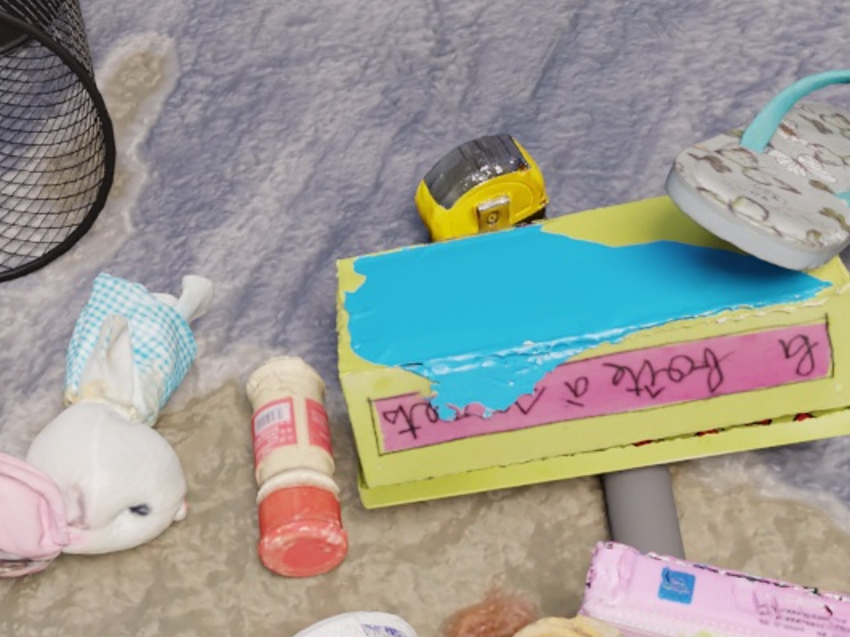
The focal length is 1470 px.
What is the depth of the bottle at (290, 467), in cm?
70.5
